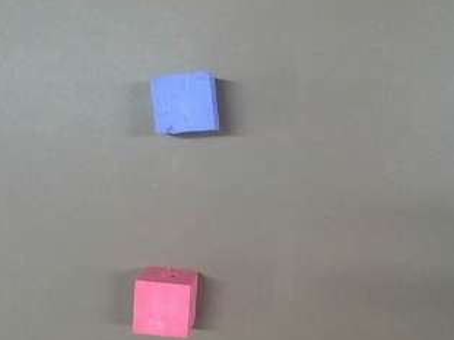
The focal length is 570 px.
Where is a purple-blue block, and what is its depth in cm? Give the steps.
Location: (184, 97)
Edge pixels: (154, 106), (216, 100)
Apparent size = sqrt((216 - 154)^2 + (106 - 100)^2) = 62 px
Actual size ≈ 6.4 cm
Distance = focal length * actual size / apparent size = 570 * 6.4 / 62 = 58.8 cm
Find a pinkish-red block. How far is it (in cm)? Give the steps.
Location: (164, 291)
Edge pixels: (161, 334), (168, 267)
Apparent size = sqrt((168 - 161)^2 + (334 - 267)^2) = 67 px
Actual size ≈ 7.4 cm
Distance = focal length * actual size / apparent size = 570 * 7.4 / 67 = 63.0 cm
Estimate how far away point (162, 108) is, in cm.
57.8
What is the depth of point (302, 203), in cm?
64.3
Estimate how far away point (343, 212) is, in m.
0.643
